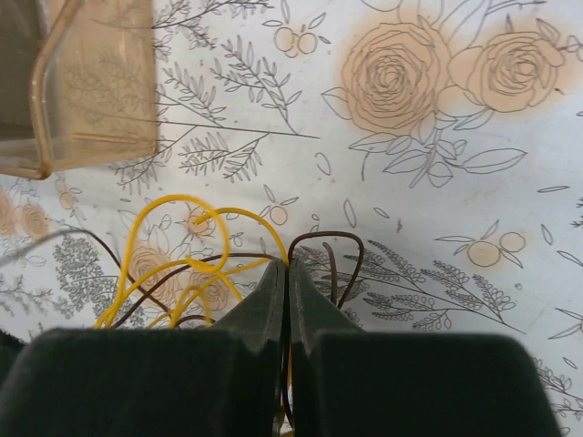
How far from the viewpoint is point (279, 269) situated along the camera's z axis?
5.13 inches

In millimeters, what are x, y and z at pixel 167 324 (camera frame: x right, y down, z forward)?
(-77, 63, 221)

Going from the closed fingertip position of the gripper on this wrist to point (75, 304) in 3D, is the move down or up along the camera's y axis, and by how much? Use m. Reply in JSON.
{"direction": "down", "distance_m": 0.040}

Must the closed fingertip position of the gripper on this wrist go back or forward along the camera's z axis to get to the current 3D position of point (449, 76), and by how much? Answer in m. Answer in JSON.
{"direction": "back", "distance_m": 0.020}

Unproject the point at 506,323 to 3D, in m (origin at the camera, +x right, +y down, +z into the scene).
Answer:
(0.087, 0.041, 0.144)

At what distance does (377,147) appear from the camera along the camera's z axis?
146 mm

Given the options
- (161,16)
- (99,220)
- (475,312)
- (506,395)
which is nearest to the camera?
(506,395)

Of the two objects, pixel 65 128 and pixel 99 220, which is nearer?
pixel 65 128

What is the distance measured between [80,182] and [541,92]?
238mm

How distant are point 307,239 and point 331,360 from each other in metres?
0.136

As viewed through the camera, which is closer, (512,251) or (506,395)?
(506,395)

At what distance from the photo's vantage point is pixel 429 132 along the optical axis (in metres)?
0.137

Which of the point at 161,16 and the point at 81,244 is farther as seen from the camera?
the point at 81,244

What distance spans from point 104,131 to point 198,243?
0.072 metres

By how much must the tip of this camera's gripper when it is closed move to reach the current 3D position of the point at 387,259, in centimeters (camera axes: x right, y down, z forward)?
(4.3, -0.3, 0.7)

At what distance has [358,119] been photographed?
5.74 inches

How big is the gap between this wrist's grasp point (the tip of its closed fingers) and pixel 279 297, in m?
0.048

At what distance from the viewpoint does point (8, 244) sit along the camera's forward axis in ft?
0.883

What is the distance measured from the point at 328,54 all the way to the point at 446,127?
5.5 centimetres

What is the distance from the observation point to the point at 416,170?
0.142 metres

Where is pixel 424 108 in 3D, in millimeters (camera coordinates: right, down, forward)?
(51, -43, 135)

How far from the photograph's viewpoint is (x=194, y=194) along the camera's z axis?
188 millimetres

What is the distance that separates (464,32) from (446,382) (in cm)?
13.2

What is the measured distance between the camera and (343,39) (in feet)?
0.460

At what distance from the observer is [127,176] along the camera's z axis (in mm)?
203

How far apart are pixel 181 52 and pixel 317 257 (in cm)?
11.7

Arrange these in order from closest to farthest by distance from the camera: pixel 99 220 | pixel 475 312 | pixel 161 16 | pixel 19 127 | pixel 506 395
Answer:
pixel 506 395 < pixel 475 312 < pixel 161 16 < pixel 19 127 < pixel 99 220
